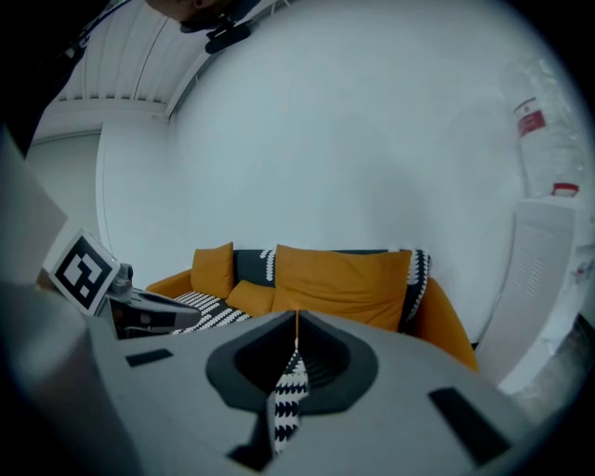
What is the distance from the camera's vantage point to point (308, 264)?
0.520 meters

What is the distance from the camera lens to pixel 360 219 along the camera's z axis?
1.772 ft

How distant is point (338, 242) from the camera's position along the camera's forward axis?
1.982ft

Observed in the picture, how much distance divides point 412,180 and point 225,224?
112.9 cm

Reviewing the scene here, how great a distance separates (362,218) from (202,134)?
1.476 metres

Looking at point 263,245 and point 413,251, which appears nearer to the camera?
point 413,251

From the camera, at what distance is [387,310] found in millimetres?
353

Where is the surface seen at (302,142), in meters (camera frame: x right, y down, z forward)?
(0.018, -0.446, 0.571)

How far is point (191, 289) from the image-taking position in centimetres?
99.4

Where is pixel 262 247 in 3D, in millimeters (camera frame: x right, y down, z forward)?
(-220, 54, 834)

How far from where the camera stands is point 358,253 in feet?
1.827

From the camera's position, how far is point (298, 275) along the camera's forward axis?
51.6 cm

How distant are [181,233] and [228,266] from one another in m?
1.016

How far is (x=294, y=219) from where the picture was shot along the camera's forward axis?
2.254 ft

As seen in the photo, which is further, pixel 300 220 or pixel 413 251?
pixel 300 220

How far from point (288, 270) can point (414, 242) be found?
511 millimetres

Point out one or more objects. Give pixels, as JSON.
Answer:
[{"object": "blanket", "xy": [290, 395]}, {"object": "sofa", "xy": [437, 316]}]

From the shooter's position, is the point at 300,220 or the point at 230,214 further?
the point at 230,214
